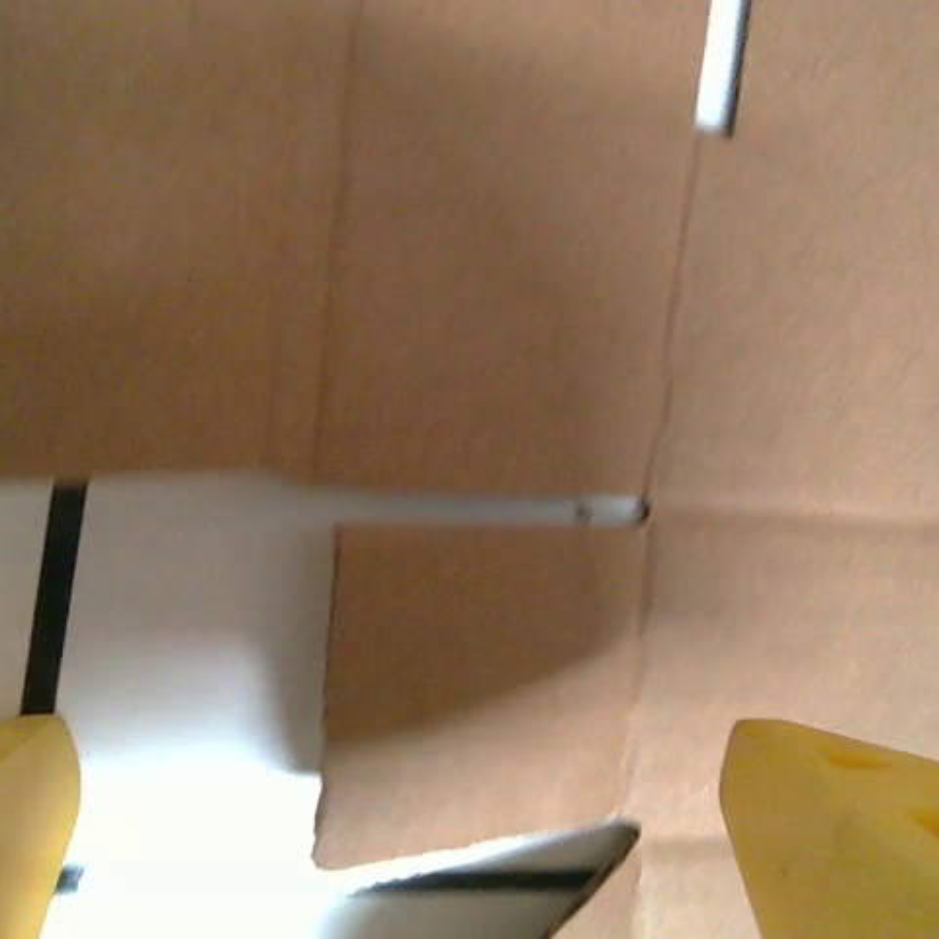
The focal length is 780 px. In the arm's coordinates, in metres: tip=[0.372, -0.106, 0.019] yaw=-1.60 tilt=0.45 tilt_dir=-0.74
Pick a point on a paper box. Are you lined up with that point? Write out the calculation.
Paper box: at (509, 294)
Spot straight below the gripper: (376, 721)
Offset right in the image ≈ 0.018 m
Offset up in the image ≈ 0.057 m
Image right, in the arm's axes = (cos(yaw), sin(yaw)) = (cos(-1.60), sin(-1.60)) = (-0.029, -1.000)
Image up, in the arm's axes = (-sin(yaw), cos(yaw)) = (1.000, -0.029)
Move = offset right * image right + offset up * image up = 0.018 * (-0.029, -1.000) + 0.057 * (1.000, -0.029) = (0.056, -0.020) m
Goal = tip + move = (0.372, -0.106) + (0.056, -0.020) = (0.428, -0.126) m
Distance to move = sqrt(0.056^2 + (-0.020)^2) = 0.059 m
Lined up (within 0.02 m)? 0.059 >= 0.02, so no
